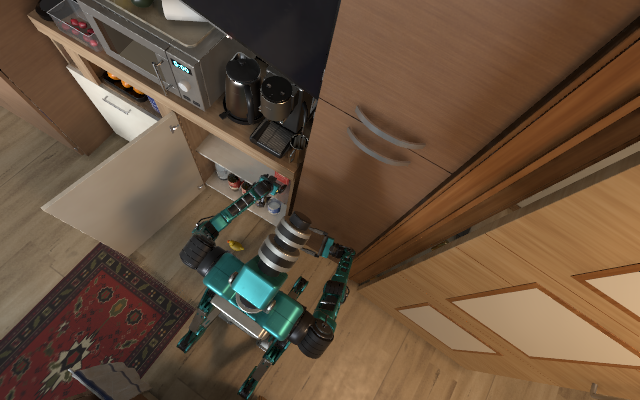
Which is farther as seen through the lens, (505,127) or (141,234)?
(141,234)

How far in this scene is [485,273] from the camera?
1018mm

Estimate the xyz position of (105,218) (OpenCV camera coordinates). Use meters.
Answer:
(-0.968, 0.083, 1.525)

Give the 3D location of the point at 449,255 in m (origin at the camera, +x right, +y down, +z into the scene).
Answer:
(0.406, 0.174, 1.060)

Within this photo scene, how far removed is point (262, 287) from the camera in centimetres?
86.6

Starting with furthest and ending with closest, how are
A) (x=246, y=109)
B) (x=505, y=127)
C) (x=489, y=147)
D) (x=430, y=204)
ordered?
(x=246, y=109) → (x=430, y=204) → (x=489, y=147) → (x=505, y=127)

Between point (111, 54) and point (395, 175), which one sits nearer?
point (395, 175)

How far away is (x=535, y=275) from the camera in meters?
0.88

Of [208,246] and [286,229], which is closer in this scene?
[286,229]

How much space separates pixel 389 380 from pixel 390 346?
17.9 centimetres

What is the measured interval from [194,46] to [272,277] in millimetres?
809

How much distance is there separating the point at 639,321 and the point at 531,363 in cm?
69.5

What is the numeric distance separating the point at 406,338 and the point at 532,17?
1.90 m

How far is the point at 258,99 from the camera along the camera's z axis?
127.4 cm

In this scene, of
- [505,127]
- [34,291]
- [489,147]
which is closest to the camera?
[505,127]

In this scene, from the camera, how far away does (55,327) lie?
1775 millimetres

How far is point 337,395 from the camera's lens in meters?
1.86

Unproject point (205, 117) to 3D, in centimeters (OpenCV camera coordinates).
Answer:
(-45.4, -32.7, 134.0)

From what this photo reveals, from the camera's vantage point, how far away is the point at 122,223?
1.66m

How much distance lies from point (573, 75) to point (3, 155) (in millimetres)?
2784

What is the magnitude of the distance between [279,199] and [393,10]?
127.5 centimetres

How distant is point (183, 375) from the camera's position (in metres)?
1.79

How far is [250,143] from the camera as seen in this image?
1329mm
